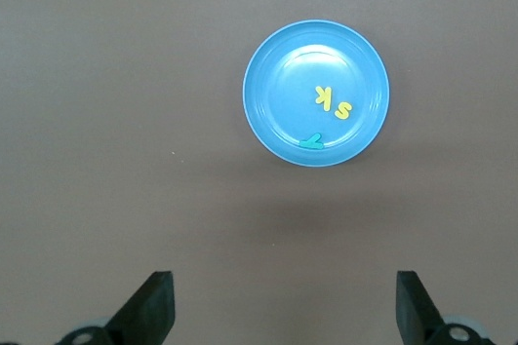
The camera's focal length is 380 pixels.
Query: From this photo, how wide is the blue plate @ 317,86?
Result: 7.7 inches
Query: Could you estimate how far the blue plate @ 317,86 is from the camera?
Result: 20.6 inches
